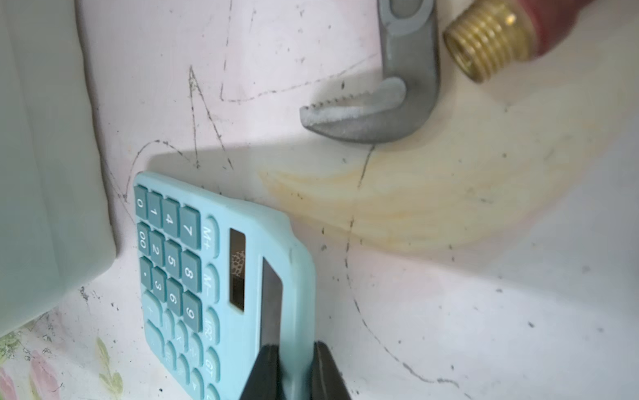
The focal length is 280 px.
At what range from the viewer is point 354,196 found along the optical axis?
12.4 centimetres

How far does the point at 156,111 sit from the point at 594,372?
0.22 m

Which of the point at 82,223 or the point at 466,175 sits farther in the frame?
the point at 82,223

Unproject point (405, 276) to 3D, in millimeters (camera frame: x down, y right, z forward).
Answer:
(31, 37, 125)

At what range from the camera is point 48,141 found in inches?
5.41

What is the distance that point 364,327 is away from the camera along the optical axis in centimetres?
13.7

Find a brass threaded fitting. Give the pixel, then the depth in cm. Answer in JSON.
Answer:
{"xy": [488, 50], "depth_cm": 8.2}

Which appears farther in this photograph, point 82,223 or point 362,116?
point 82,223

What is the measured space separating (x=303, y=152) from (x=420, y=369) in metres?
0.11

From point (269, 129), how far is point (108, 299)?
7.83 inches

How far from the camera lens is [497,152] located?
0.10 metres

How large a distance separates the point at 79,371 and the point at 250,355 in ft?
0.88

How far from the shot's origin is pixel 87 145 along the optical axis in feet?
0.53

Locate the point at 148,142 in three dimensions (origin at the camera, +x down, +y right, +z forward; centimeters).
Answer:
(-3.3, -10.5, 15.8)

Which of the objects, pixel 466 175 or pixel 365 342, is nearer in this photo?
pixel 466 175

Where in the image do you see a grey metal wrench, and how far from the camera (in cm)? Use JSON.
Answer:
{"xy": [402, 67], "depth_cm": 9.7}

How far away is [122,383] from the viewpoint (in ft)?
0.73

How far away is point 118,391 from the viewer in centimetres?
22.9

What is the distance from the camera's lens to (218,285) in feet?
0.39
